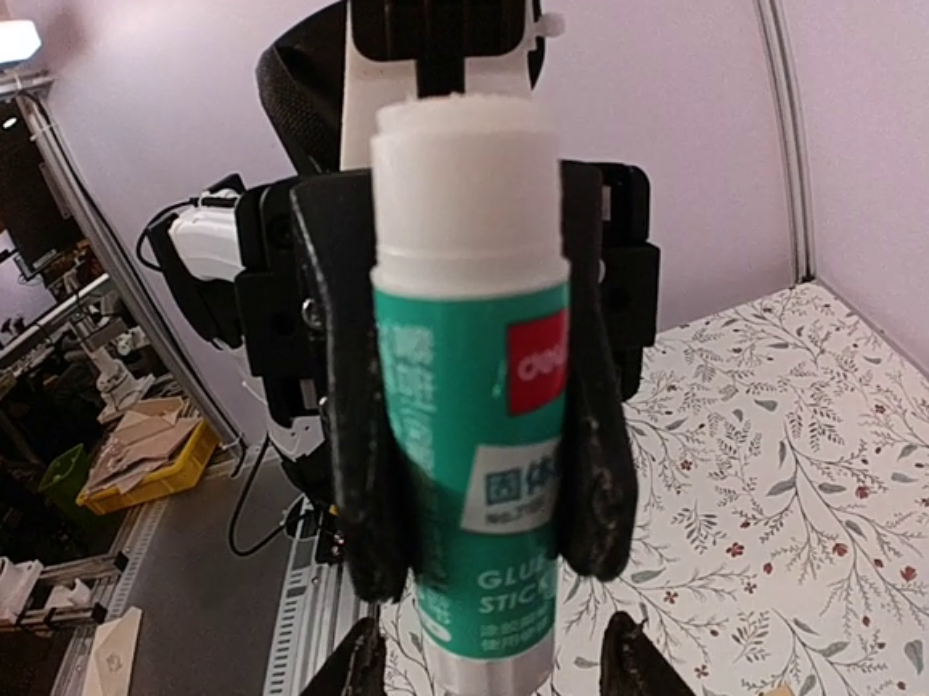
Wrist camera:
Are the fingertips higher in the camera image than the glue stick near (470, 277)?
no
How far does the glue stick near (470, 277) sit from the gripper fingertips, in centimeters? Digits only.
8
